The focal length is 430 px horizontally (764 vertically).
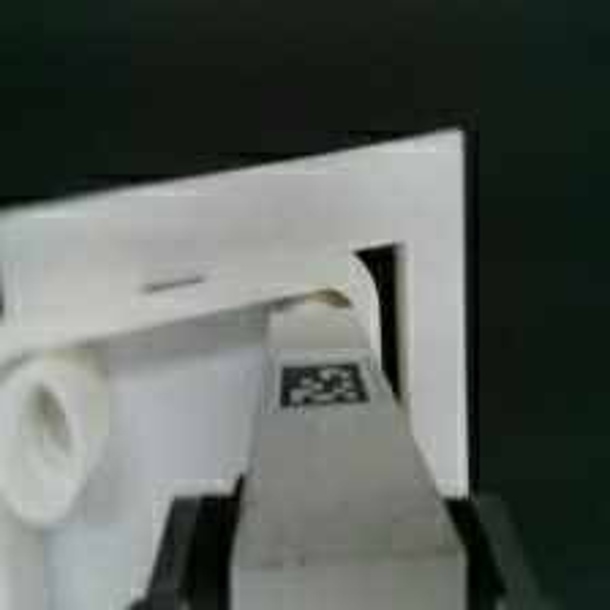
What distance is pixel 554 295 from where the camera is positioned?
183 millimetres

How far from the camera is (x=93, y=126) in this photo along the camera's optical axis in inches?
7.11

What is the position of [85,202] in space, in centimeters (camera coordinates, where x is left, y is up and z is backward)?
(8.2, 2.0, -15.8)

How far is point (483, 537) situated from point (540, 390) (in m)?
0.128

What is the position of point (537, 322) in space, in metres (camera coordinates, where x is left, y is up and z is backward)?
(-0.097, -0.005, -0.184)

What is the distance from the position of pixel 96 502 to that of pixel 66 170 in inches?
3.34

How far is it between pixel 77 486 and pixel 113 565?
0.038 meters

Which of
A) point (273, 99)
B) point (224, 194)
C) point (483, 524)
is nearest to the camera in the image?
point (483, 524)

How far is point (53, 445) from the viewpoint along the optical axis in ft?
0.569

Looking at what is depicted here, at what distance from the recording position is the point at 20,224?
159 mm

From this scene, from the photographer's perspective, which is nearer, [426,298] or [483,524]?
[483,524]

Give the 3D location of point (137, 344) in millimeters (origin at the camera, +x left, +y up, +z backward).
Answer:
(76, -11, -190)

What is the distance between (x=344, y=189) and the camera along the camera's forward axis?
15.4cm

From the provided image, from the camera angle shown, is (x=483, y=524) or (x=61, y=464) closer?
(x=483, y=524)

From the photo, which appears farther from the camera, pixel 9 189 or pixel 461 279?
pixel 9 189

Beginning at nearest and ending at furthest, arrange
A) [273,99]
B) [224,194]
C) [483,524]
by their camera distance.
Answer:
[483,524], [224,194], [273,99]

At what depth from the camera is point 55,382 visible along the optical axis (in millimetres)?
169

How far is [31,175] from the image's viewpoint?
18.3cm

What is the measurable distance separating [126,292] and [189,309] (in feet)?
0.080

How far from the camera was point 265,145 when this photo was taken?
0.180 metres

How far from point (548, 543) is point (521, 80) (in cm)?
11.6

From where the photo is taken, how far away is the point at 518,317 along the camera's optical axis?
18.4 centimetres
